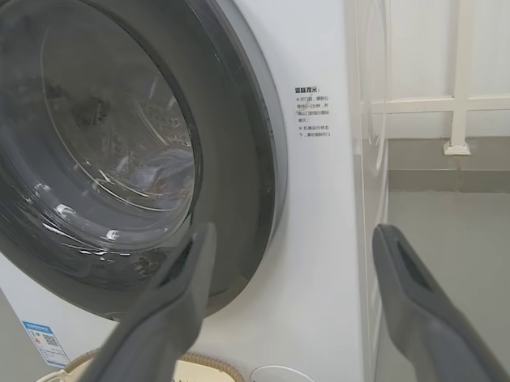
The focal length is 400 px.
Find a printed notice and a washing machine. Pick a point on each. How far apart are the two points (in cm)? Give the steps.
Printed notice: at (312, 102), depth: about 34.7 cm
Washing machine: at (125, 25), depth: about 33.4 cm
Difference in the image plane: about 17.1 cm
Depth difference = 34.7 - 33.4 = 1.3 cm
Straight-line distance = sqrt(difference in the image plane^2 + depth difference^2) = sqrt(17.1^2 + 1.3^2) = 17.1 cm
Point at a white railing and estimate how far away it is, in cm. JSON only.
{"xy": [460, 102], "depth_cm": 109.5}
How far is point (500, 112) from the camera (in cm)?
116.3
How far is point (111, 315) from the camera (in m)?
0.50
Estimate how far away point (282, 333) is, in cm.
47.9
